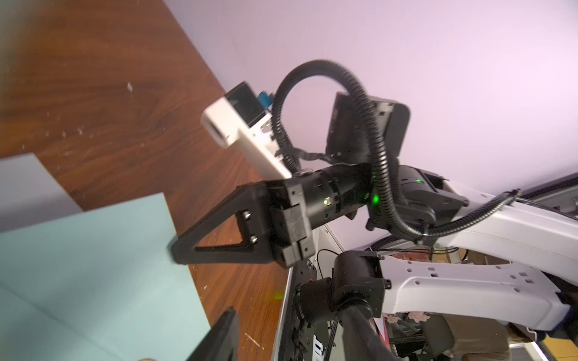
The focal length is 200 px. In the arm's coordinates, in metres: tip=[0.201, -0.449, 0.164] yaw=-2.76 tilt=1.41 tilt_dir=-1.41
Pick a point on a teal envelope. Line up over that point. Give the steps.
Teal envelope: at (94, 265)
Spot straight below the gripper: (139, 357)
Error right in the image ~ -0.061 m
Error up in the image ~ 0.036 m
Image right, in the arm's axes = (cos(yaw), sin(yaw)) = (cos(-2.76), sin(-2.76)) = (-0.928, -0.372)
Image up, in the arm's axes = (-sin(yaw), cos(yaw)) = (0.372, -0.928)
Move = error right * image right + error up * image up = -0.061 * (-0.928, -0.372) + 0.036 * (0.372, -0.928) = (0.070, -0.011) m
Target = tip + move = (0.201, -0.449) + (0.070, -0.011) = (0.271, -0.460) m
Length of the move = sqrt(0.070**2 + (-0.011)**2) = 0.071 m
Lined up before moving (within 0.02 m)? 0.071 >= 0.02, so no
